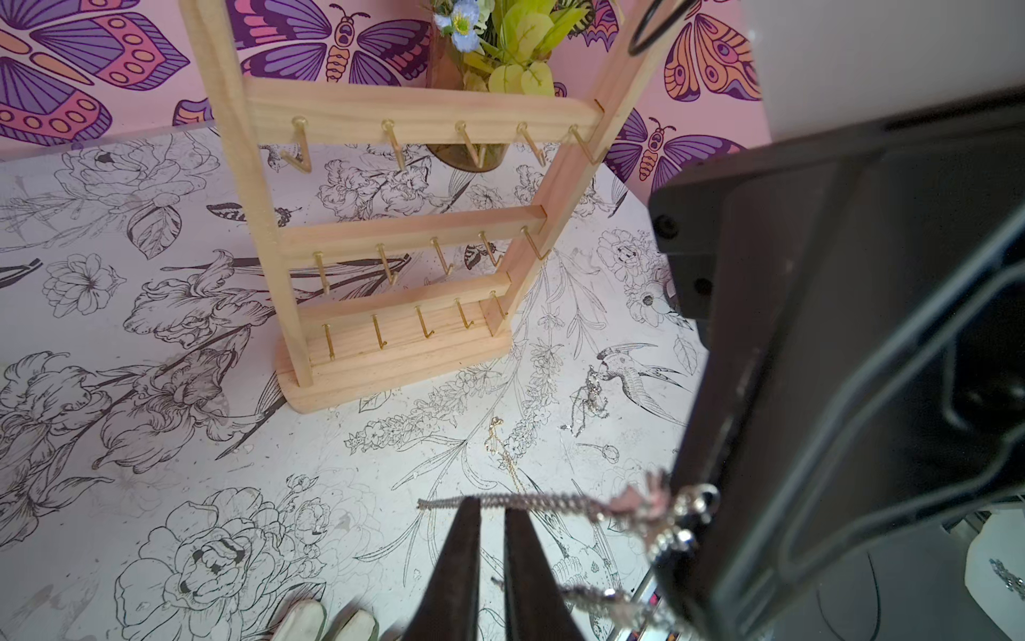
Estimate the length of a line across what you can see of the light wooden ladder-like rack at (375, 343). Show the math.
Physical span ~ 23.0 cm
Opposite edges: (243, 206), (634, 104)
Apparent span = sqrt((634 - 243)**2 + (206 - 104)**2) = 404 px
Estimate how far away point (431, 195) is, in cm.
52.5
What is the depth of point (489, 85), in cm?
40.3
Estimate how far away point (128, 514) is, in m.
0.28
